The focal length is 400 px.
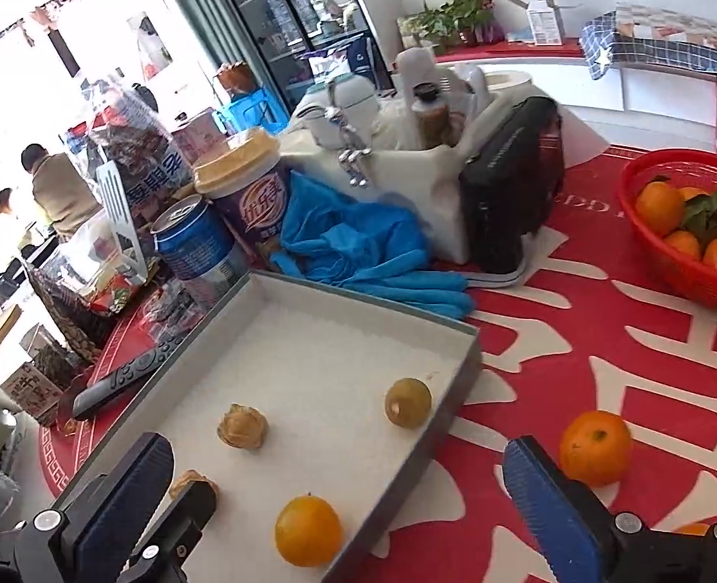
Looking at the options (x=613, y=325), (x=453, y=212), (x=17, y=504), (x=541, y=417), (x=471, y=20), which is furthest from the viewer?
(x=471, y=20)

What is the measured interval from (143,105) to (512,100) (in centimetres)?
39.1

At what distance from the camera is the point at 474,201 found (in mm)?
246

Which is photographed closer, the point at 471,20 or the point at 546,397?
the point at 546,397

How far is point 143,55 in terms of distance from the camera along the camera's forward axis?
106.18 inches

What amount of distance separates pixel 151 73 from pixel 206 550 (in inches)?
147.24

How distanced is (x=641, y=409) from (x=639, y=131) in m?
1.440

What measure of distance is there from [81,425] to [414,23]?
2.008m

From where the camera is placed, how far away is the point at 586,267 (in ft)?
0.847

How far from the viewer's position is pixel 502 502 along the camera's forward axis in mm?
168

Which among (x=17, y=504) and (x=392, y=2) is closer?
(x=17, y=504)

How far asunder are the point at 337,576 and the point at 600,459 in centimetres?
13.0

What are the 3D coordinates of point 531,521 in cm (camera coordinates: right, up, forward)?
(4.7, -5.9, 8.5)

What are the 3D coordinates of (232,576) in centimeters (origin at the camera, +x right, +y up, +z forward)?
(-7.0, -15.9, 17.3)

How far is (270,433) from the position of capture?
0.242 metres

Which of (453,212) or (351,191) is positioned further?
(351,191)

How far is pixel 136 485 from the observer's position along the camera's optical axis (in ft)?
0.256

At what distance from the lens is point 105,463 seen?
242mm

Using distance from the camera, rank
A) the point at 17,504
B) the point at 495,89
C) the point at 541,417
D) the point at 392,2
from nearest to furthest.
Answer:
the point at 541,417 → the point at 495,89 → the point at 17,504 → the point at 392,2

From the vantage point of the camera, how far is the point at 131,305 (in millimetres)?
473

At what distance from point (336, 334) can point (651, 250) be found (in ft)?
0.759

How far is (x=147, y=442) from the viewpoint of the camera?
0.296 feet

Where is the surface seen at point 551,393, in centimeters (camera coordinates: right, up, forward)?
(11.0, -5.5, 20.1)
